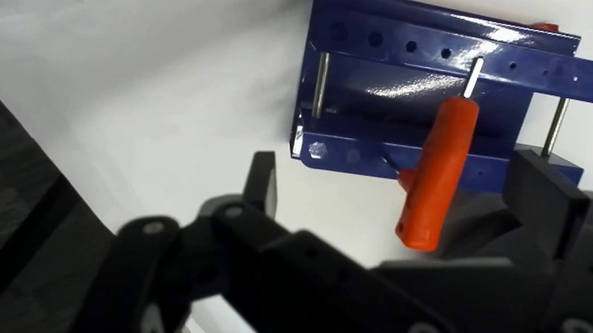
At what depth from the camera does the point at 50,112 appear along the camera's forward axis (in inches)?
11.09

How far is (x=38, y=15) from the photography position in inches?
10.37

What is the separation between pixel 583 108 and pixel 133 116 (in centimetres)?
32.5

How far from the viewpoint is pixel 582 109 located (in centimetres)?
30.0

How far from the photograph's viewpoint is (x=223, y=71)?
27.7 cm

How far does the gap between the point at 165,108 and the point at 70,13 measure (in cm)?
7.7

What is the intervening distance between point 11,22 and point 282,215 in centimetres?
21.2

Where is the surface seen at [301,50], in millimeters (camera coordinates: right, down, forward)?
(3, -77, 274)

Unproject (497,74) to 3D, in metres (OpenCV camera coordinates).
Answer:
(0.120, -0.055, 0.240)

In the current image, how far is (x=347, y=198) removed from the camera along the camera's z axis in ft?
1.040

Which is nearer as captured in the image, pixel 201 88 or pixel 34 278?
pixel 201 88

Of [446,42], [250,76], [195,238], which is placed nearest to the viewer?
[195,238]

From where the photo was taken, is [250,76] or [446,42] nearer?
[446,42]

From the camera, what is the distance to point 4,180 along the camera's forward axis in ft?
3.929

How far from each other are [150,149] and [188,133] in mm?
29

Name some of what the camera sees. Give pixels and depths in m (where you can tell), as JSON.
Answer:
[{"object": "blue rack", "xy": [413, 82], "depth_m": 0.269}, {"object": "orange handle", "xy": [440, 173]}]

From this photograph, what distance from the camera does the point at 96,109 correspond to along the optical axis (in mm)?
283

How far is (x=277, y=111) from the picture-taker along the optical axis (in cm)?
28.8
